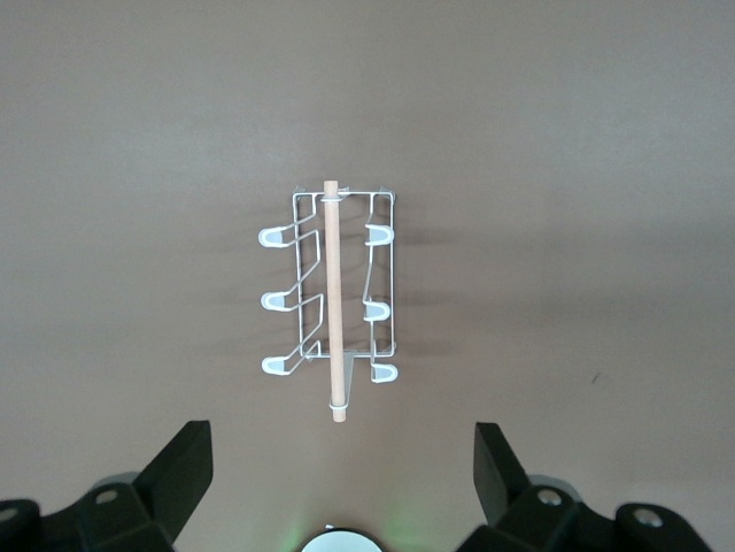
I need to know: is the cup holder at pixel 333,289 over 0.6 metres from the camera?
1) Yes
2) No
2
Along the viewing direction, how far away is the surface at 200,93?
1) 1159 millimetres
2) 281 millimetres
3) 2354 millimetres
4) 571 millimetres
4
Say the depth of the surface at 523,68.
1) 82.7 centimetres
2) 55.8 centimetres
2
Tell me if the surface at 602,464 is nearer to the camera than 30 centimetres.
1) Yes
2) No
2
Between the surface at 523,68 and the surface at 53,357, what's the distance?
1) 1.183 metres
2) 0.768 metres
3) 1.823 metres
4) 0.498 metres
2
